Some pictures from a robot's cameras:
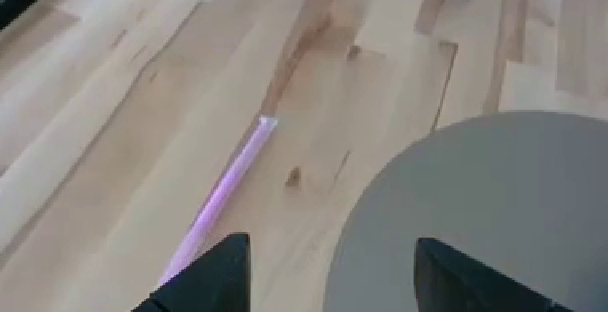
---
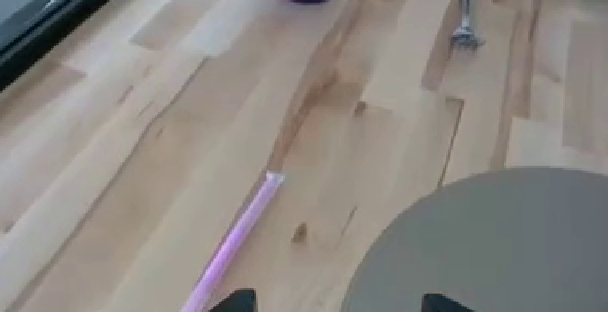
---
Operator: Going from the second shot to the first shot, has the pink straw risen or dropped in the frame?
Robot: risen
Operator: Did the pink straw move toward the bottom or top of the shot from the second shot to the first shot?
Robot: top
